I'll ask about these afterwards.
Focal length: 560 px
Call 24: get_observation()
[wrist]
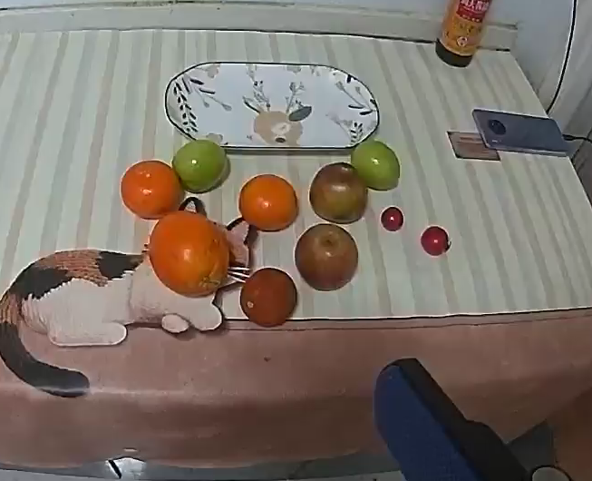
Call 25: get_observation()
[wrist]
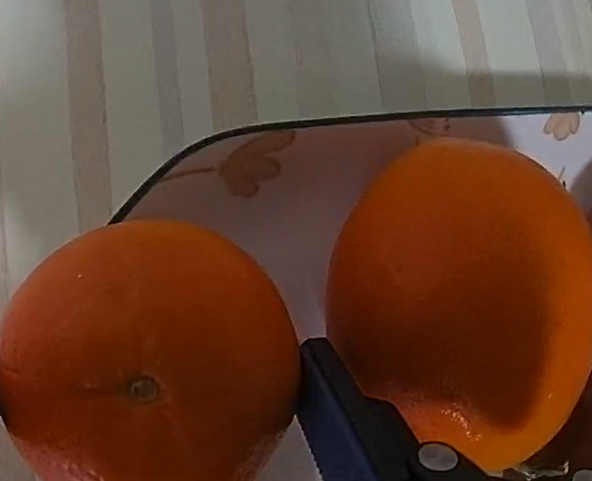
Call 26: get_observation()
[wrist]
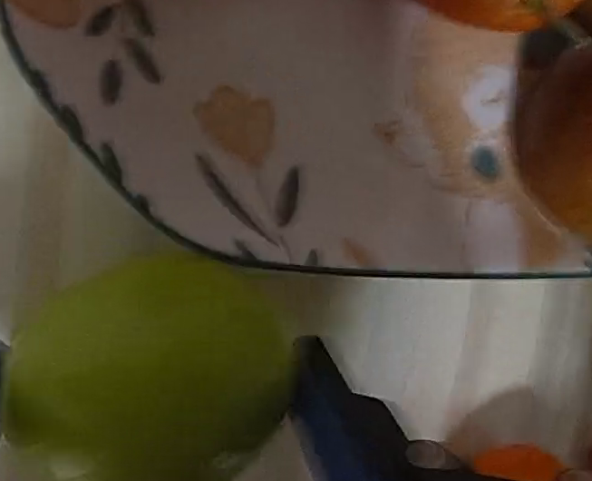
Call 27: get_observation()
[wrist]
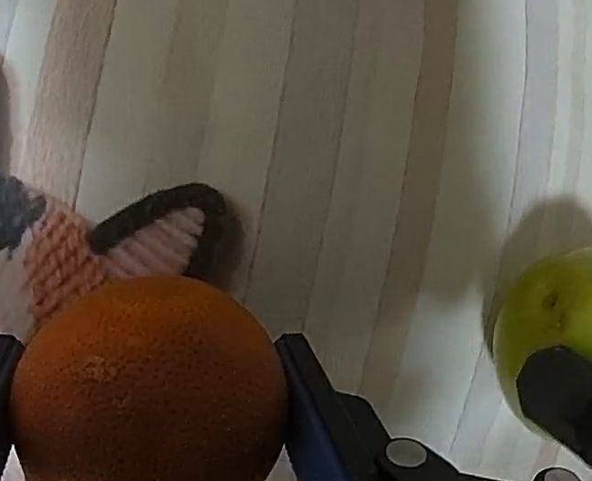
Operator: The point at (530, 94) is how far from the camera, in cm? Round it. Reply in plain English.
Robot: About 16 cm.
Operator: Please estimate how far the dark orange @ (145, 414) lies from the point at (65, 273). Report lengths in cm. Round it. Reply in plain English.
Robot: That's roughly 5 cm.
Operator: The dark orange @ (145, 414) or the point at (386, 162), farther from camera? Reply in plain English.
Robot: Probably the point at (386, 162).
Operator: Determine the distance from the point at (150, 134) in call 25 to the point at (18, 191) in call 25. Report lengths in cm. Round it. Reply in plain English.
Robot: About 5 cm.
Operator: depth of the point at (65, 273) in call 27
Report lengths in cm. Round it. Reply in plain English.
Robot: I'd say 12 cm.
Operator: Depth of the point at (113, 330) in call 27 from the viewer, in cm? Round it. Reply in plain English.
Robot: Estimated at 9 cm.
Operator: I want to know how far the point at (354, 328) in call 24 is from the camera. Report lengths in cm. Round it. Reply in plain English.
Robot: Approximately 57 cm.
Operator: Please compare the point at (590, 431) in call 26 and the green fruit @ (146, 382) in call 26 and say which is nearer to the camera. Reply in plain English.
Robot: The green fruit @ (146, 382) in call 26 sits closer.
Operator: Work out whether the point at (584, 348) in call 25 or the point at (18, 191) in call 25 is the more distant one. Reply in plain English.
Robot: the point at (18, 191) in call 25
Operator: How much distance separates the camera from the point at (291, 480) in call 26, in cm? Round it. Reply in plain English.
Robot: Looks like 16 cm.
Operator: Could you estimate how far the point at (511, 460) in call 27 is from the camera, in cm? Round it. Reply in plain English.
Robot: Estimated at 18 cm.
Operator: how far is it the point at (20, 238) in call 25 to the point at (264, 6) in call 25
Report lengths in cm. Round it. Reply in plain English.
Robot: ~11 cm
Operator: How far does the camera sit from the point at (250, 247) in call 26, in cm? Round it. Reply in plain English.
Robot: Estimated at 12 cm.
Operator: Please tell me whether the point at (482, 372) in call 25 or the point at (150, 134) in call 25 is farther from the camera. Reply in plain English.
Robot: Looks like the point at (150, 134) in call 25.
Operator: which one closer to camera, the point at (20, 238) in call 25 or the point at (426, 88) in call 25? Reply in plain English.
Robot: The point at (20, 238) in call 25 is closer.
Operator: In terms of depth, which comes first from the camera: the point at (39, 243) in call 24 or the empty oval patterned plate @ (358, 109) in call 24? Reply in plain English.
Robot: That would be the point at (39, 243) in call 24.
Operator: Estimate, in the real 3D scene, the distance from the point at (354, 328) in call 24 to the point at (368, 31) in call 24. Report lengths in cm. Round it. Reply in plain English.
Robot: Around 50 cm, point to point.
